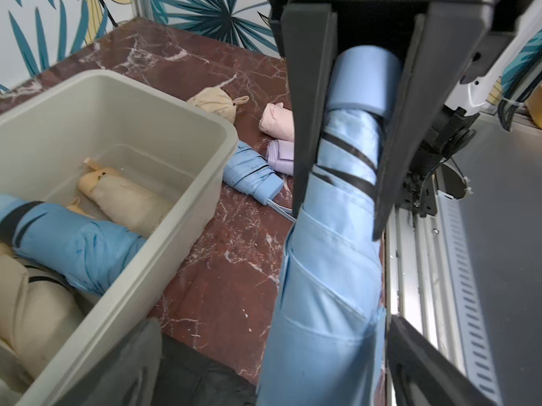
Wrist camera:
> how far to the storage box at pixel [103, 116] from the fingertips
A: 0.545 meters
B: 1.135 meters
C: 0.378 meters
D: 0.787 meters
C
